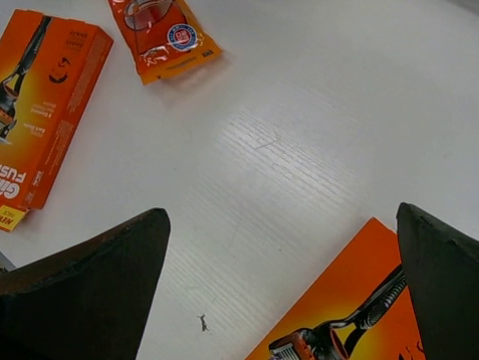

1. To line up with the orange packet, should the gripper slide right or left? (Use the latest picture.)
Left.
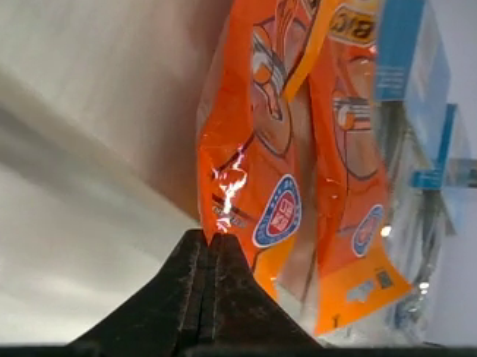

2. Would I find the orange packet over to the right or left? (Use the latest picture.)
Right.
